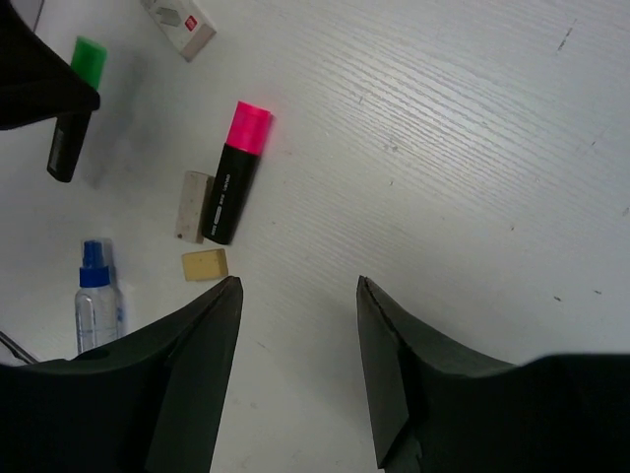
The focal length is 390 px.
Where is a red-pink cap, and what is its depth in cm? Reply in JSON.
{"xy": [250, 127], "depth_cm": 27.3}
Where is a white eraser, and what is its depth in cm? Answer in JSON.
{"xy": [180, 19], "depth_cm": 27.8}
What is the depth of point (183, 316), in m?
0.102
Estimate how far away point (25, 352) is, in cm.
38.4
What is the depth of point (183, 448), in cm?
8.6
